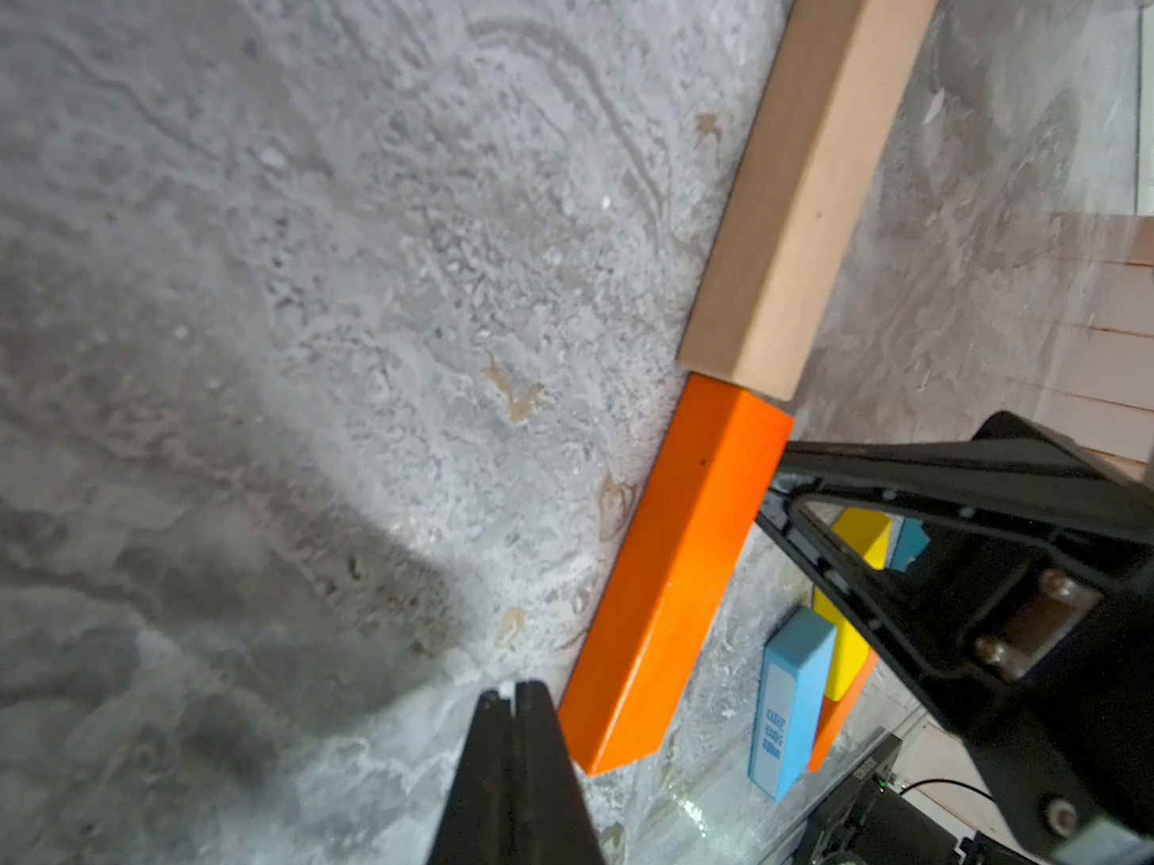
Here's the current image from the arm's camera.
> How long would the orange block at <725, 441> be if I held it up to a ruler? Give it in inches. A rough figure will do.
About 3 in
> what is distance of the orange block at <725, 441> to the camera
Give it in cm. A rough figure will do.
About 11 cm
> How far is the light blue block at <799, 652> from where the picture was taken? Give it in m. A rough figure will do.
About 0.20 m
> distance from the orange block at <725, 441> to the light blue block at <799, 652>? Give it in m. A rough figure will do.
About 0.14 m
